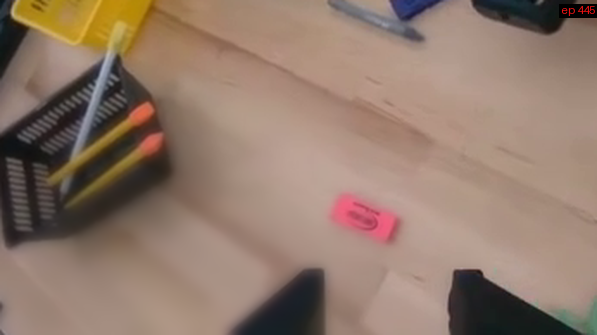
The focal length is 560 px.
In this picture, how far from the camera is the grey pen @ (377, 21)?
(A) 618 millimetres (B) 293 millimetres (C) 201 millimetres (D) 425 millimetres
D

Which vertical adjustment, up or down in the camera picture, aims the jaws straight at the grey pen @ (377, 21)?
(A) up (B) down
A

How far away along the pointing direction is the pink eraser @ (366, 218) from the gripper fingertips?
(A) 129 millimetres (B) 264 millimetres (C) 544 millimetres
B

